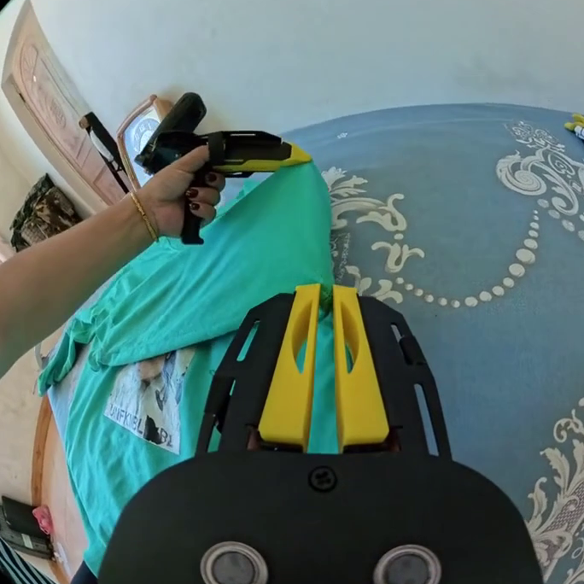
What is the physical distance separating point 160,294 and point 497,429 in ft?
1.44

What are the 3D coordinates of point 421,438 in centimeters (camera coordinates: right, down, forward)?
(3.5, 4.1, 5.2)

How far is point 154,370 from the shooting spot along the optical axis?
0.922 ft

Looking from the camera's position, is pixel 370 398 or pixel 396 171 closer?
pixel 370 398

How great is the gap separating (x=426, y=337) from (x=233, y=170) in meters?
0.25

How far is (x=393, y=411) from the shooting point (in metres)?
0.06

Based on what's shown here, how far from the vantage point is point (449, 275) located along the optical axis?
180mm

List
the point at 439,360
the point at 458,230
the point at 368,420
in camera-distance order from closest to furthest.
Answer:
the point at 368,420
the point at 439,360
the point at 458,230

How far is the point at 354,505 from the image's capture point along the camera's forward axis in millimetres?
37

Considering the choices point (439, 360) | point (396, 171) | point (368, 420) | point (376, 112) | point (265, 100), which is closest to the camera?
point (368, 420)

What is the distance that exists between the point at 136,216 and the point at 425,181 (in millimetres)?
339

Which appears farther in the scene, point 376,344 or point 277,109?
point 277,109

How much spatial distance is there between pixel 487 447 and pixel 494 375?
5.2 centimetres

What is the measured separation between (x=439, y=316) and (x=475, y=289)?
4.2cm

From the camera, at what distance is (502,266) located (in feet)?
0.51

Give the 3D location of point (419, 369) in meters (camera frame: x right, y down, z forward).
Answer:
(0.043, 0.027, 0.072)

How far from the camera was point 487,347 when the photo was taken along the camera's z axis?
134 millimetres

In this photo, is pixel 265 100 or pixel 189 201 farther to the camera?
pixel 265 100

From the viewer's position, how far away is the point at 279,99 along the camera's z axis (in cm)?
51.1

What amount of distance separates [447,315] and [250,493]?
18.3 cm

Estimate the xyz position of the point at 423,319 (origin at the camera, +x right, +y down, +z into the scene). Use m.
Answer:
(0.105, 0.022, 0.172)

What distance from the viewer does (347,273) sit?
0.23 meters

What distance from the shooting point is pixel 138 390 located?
0.28 m
